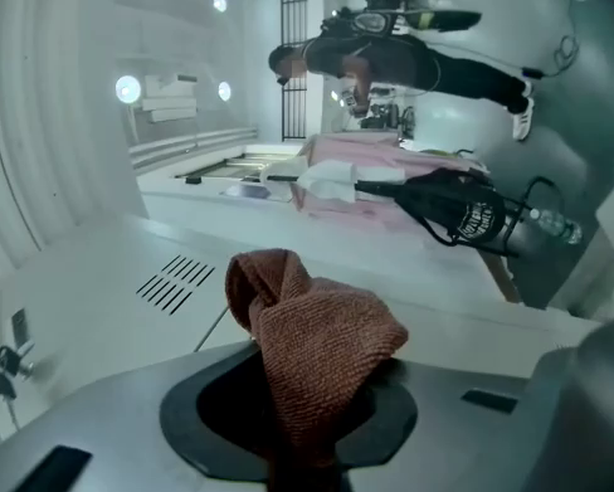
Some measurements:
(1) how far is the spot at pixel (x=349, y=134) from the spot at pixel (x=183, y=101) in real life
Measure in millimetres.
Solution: ~4737 millimetres
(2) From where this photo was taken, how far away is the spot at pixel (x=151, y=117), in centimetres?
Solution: ~275.0 centimetres
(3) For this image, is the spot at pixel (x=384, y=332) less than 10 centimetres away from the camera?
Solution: yep
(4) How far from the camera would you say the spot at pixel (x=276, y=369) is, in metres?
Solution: ~0.071 metres
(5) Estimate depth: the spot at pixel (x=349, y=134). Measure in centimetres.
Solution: ~97.7 centimetres
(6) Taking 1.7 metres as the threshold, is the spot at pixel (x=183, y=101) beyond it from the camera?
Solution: yep
